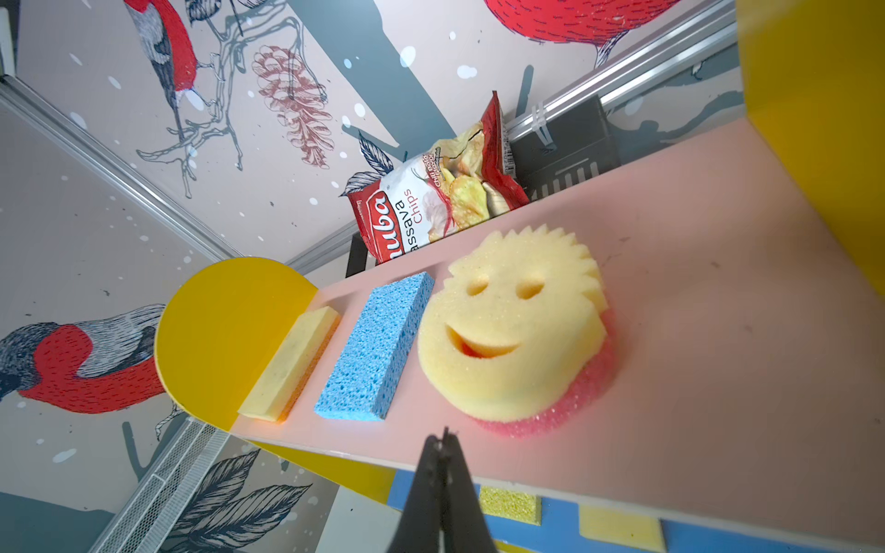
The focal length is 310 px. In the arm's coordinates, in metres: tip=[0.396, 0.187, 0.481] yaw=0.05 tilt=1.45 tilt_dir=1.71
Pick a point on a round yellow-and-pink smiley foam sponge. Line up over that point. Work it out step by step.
Round yellow-and-pink smiley foam sponge: at (512, 330)
Where the gripper would land: (530, 524)
Gap right in the picture ≈ 0.024 m (measured parallel to the ground, though from here the point appears left of the landing spot)
Gap up in the picture ≈ 0.054 m
Picture right, in the arm's axes = (cos(yaw), sin(yaw)) = (cos(0.05), sin(0.05)) = (0.999, 0.050)
Picture up, in the arm's axes = (-sin(yaw), cos(yaw)) = (-0.050, 0.999)
Move = gap right * picture right + gap up * picture up = 0.024 * (0.999, 0.050) + 0.054 * (-0.050, 0.999) = (0.021, 0.055) m
New position = tip + move = (0.396, 0.187) + (0.021, 0.055) = (0.417, 0.242) m
Length of the move = sqrt(0.021^2 + 0.055^2) = 0.059 m
Lined up before moving (within 0.02 m)? 0.059 >= 0.02, so no
